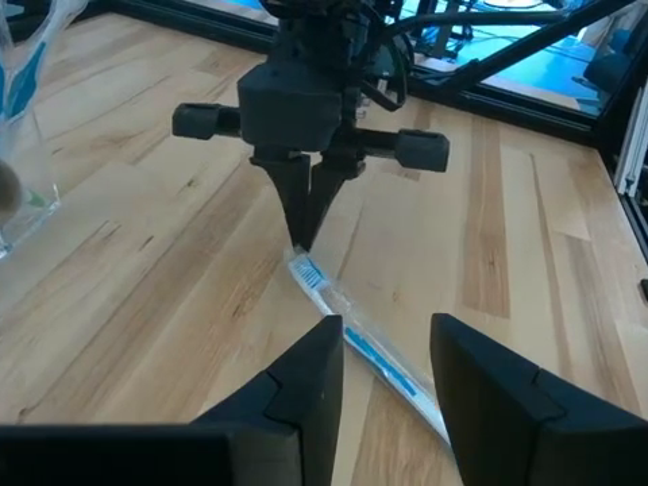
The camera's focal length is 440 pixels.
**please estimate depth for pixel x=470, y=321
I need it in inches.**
Looks like 12 inches.

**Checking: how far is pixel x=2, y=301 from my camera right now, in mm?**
Its depth is about 270 millimeters.

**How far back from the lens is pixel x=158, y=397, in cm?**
Estimated at 24 centimeters.

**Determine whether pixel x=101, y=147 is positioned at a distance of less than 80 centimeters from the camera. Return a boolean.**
true

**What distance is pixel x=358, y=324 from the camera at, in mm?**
Around 293 millimeters.

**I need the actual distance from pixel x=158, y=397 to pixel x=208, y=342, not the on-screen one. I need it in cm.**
approx 4 centimeters

